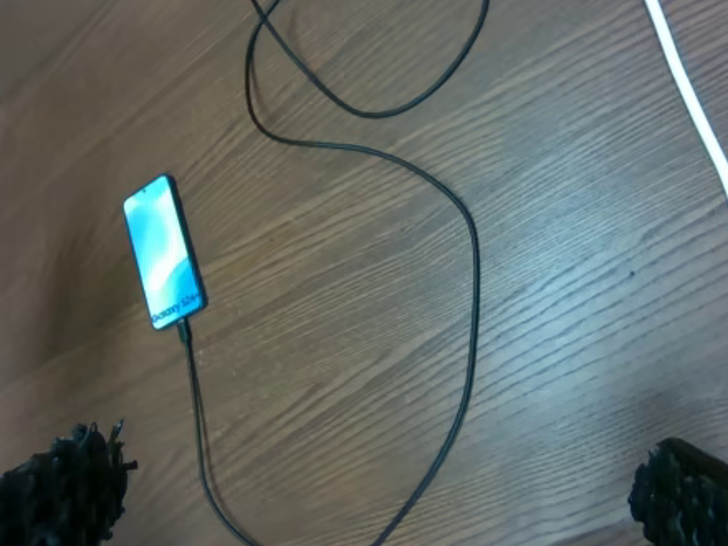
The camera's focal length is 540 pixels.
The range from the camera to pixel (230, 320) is 55 centimeters.
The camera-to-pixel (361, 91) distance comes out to 49 centimeters.
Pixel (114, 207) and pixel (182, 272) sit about 14 centimeters from each other.
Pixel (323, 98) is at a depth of 51 centimeters.
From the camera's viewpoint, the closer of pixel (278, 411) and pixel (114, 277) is pixel (278, 411).
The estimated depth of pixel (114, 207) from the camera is 64 centimeters.
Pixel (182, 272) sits 57 centimeters from the camera.
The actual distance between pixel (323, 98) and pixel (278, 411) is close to 30 centimeters.
